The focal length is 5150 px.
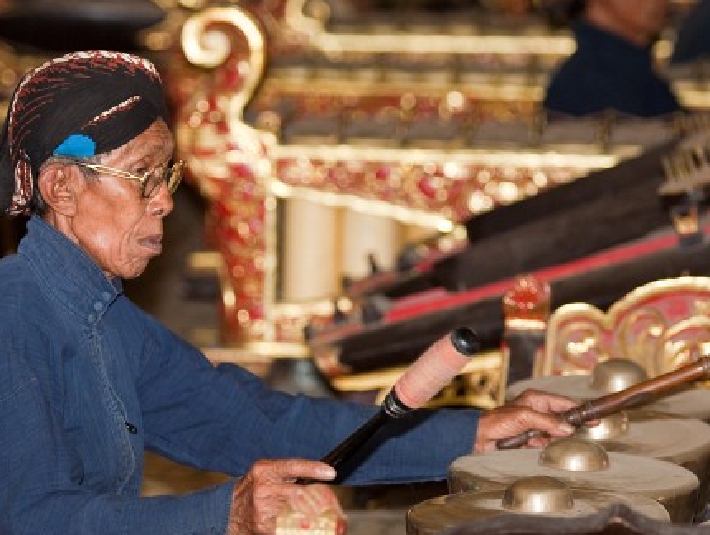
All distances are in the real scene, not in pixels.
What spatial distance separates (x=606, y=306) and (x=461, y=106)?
14.6 ft

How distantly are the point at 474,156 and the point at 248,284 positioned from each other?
577mm

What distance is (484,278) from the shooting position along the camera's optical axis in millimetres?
7764

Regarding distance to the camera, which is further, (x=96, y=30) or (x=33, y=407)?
(x=96, y=30)

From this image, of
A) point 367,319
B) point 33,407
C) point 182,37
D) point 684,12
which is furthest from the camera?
point 684,12

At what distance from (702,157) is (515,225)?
411 mm

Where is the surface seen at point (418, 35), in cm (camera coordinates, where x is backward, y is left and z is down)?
(-1307, -16, -59)

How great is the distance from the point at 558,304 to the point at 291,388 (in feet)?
6.50

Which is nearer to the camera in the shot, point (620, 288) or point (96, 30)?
point (620, 288)

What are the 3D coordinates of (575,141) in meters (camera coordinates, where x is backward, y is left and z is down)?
(-9.00, -0.39, -0.22)

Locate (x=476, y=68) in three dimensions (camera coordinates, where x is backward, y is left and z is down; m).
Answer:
(-12.17, -0.29, -0.47)

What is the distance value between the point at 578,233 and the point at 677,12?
25.7ft

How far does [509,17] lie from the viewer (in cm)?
1421

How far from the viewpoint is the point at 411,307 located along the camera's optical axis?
25.8 ft

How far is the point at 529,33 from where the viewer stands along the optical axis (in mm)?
13084

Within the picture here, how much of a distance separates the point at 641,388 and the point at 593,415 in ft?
0.35

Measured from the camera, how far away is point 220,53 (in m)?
9.33

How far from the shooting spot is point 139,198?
490 centimetres

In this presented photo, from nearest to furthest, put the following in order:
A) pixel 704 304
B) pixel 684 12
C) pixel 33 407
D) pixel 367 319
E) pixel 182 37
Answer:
pixel 33 407 < pixel 704 304 < pixel 367 319 < pixel 182 37 < pixel 684 12

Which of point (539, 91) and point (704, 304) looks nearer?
point (704, 304)

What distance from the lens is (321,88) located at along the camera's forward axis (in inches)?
468

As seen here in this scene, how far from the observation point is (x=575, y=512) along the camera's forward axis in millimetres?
4606

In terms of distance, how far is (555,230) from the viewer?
762 centimetres
